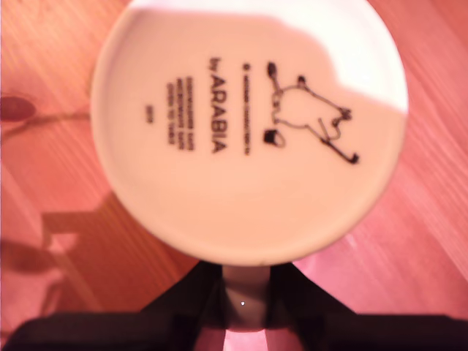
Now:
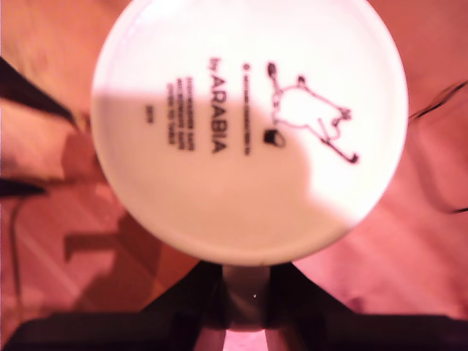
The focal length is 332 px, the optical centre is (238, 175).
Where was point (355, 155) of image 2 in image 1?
moved
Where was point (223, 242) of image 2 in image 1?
moved
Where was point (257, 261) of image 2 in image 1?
moved
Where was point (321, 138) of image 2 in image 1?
moved
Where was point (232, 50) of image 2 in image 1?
moved
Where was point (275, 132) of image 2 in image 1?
moved
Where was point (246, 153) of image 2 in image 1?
moved
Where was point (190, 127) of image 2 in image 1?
moved
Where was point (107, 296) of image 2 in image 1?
hidden
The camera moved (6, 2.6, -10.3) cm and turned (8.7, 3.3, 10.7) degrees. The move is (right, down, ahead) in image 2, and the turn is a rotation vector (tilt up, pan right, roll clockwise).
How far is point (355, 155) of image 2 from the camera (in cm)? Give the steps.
Same point in image 1: it moved, so can't triangulate
Estimated depth ≈ 7.6 cm
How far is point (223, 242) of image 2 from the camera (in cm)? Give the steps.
Same point in image 1: it moved, so can't triangulate
Estimated depth ≈ 7.5 cm
